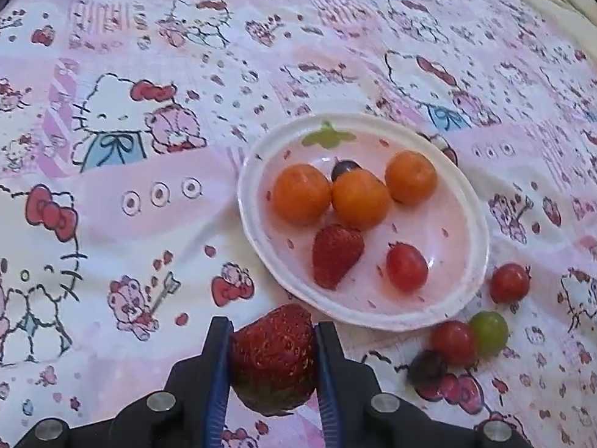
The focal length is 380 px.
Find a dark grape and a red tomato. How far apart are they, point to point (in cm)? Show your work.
Dark grape: at (428, 367), depth ~ 21.1 cm
Red tomato: at (406, 267), depth ~ 24.4 cm
Gap across the image ~ 6.1 cm
Depth gap = 24.4 - 21.1 = 3.3 cm
Straight-line distance = sqrt(gap across the image**2 + depth gap**2) = sqrt(6.1**2 + 3.3**2) = 6.9 cm
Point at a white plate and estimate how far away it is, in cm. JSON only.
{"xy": [464, 284], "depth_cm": 24.1}
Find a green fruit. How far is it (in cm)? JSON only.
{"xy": [490, 331], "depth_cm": 21.9}
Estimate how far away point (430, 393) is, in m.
0.211
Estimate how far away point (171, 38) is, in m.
0.372
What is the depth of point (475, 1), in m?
0.595
